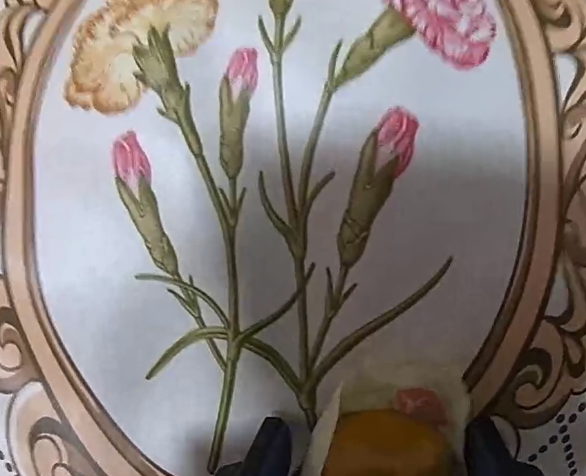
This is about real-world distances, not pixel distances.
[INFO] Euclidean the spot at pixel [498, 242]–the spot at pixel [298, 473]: 8.0 centimetres
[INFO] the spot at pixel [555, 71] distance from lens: 10.0 centimetres
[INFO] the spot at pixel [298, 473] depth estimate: 9.7 centimetres
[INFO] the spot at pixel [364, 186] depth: 10.0 centimetres
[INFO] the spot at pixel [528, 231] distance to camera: 10.2 centimetres
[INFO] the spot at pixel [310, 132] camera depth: 10.0 centimetres
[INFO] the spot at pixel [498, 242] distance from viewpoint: 10.2 centimetres
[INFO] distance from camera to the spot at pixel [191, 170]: 9.8 centimetres
